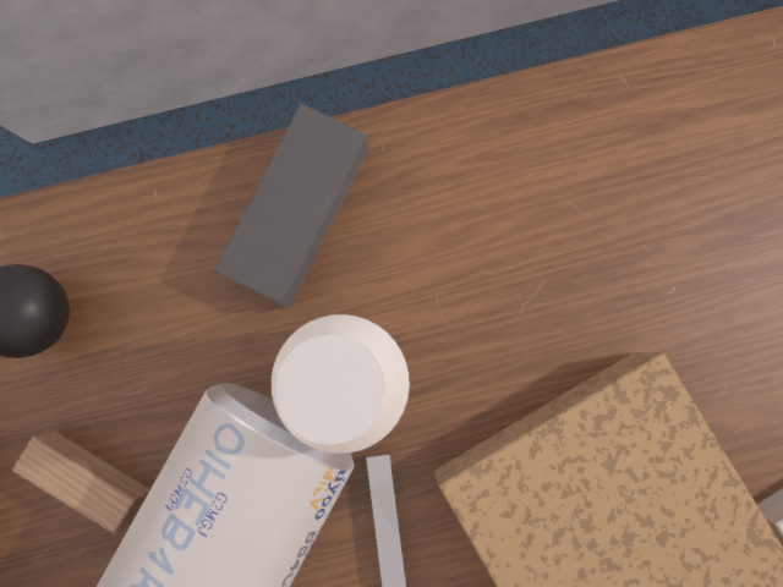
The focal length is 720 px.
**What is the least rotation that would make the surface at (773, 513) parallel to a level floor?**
~90°

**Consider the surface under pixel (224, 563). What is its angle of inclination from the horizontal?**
~15°

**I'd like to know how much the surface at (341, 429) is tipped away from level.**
~0°

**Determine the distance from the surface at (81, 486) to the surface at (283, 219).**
~14 cm

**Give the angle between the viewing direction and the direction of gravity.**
~5°

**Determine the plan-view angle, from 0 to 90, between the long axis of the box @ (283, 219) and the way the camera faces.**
~28°

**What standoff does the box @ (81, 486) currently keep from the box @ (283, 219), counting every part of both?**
~10 cm

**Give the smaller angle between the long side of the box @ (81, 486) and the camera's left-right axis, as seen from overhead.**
~31°

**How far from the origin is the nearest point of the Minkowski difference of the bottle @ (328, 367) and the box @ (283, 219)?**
~2 cm

